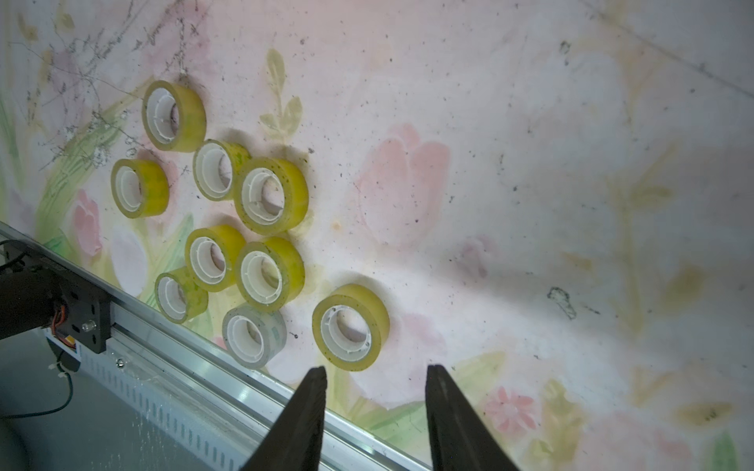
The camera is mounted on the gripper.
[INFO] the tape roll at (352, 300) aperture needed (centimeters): 5.1
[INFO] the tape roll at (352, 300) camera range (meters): 0.161
